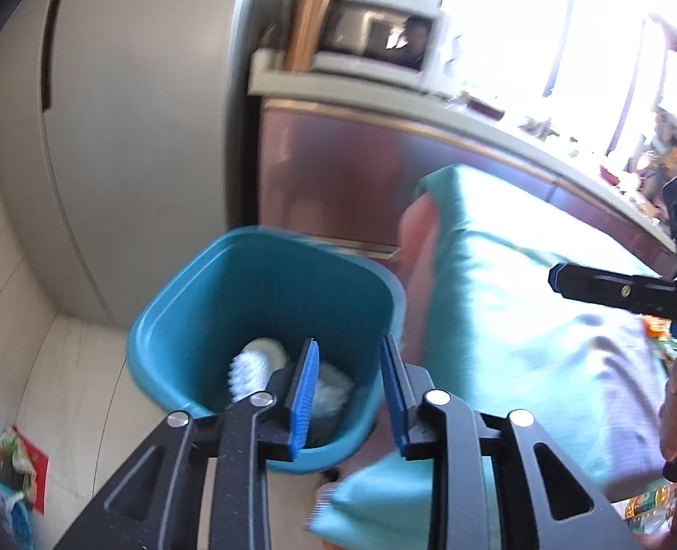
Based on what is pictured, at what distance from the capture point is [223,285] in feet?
0.900

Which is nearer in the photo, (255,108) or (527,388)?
(527,388)

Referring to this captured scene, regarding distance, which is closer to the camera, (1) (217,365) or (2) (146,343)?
(2) (146,343)

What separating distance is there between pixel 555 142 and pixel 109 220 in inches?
65.09

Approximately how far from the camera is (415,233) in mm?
484

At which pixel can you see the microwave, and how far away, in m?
[378, 36], 0.492 m

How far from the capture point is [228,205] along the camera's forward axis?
519 mm

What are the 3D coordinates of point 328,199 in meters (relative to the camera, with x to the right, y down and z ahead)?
(-0.022, -0.165, 0.599)

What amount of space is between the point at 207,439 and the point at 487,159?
2.146 feet

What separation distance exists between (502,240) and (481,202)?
78 mm

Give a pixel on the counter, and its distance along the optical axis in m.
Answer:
(507, 128), 0.469 m

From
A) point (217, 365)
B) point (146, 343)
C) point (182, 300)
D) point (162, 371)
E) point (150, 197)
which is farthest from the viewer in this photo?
point (150, 197)

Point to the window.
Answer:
[571, 45]

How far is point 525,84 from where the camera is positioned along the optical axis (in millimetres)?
888

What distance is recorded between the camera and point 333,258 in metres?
0.265

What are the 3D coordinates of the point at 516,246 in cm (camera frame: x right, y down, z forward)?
(17.4, -2.7, 23.5)

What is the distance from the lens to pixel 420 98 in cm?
44.3

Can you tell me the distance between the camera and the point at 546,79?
2.751 ft

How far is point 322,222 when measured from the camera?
641mm

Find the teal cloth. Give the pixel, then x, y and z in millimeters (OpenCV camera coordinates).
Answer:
[520, 297], at (140, 17, 184)

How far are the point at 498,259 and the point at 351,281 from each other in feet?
0.446
